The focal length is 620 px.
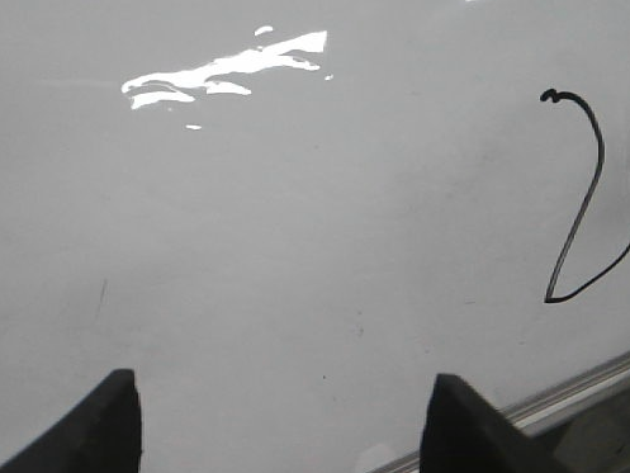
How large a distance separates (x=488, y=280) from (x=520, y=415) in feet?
0.246

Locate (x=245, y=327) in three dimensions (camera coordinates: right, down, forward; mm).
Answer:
(-29, 38, 259)

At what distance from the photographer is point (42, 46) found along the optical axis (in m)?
0.214

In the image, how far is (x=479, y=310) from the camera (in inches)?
11.70

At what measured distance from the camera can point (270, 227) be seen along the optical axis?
0.833 ft

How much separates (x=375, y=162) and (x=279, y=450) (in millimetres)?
133

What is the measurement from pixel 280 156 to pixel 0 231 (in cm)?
10.8

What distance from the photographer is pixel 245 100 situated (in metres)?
0.240

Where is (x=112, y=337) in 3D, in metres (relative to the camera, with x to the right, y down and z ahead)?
(-0.079, 0.040, 0.242)

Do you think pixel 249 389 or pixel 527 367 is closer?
pixel 249 389

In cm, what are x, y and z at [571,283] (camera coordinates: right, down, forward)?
(12.4, 2.3, 31.1)

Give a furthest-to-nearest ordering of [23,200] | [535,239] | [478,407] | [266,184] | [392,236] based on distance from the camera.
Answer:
[535,239] > [392,236] > [266,184] > [23,200] > [478,407]

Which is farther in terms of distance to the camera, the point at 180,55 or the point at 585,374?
the point at 585,374

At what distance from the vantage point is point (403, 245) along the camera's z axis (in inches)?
10.86

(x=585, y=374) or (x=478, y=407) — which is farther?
(x=585, y=374)

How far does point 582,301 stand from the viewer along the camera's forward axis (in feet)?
1.038

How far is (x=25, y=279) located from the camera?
227 mm

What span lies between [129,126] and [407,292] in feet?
0.454

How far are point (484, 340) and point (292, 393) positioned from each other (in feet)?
0.318

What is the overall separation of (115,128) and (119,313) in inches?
2.80

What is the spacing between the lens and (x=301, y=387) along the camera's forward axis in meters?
0.274

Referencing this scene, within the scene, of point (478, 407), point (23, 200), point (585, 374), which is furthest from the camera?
point (585, 374)

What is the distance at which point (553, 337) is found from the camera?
316 millimetres
